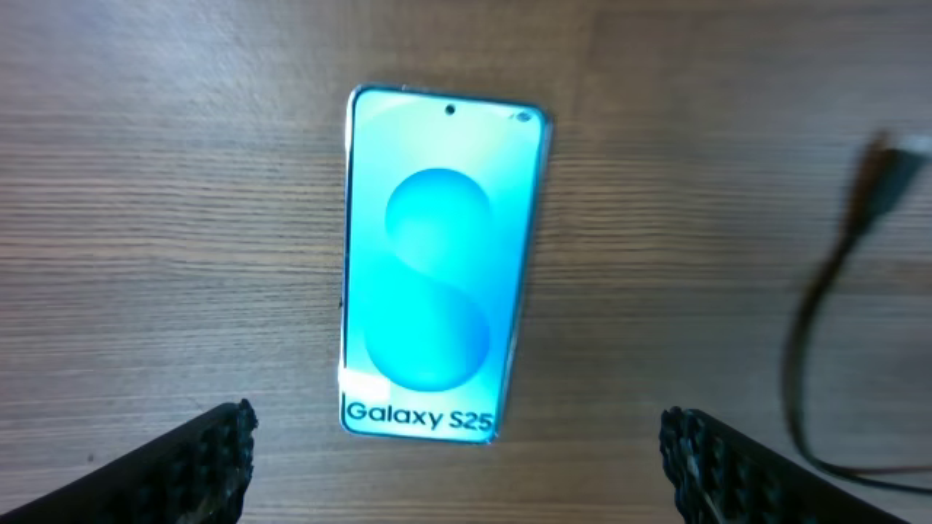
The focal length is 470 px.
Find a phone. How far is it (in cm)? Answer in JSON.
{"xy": [444, 152], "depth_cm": 16.6}
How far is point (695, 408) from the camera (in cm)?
21.9
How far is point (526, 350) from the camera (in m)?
0.204
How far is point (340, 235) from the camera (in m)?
0.183
